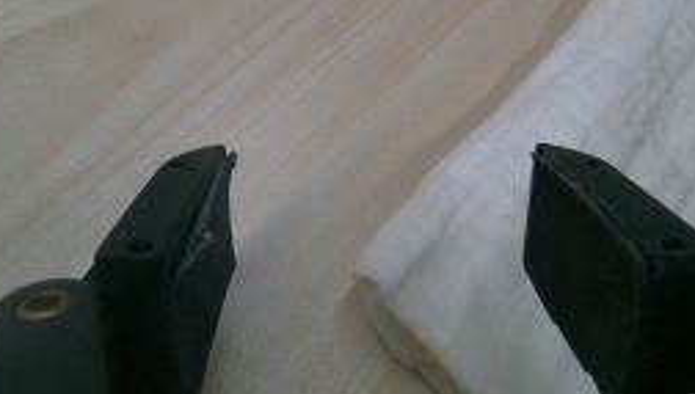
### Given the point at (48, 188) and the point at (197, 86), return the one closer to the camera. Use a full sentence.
Between the point at (48, 188) and the point at (197, 86), the one that comes first in depth is the point at (48, 188).

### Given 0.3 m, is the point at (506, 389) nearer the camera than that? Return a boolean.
true

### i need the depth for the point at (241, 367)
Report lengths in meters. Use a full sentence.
Looking through the camera, the point at (241, 367) is about 0.122 m away.

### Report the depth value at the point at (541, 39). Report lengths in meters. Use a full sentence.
The z-distance from the camera to the point at (541, 39) is 0.186 m.

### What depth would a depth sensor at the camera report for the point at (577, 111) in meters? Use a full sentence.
The camera's distance to the point at (577, 111) comes out to 0.152 m.

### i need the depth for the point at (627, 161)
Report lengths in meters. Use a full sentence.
The estimated depth of the point at (627, 161) from the camera is 0.157 m.

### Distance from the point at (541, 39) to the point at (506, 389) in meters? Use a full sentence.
The point at (506, 389) and the point at (541, 39) sit about 0.113 m from each other.

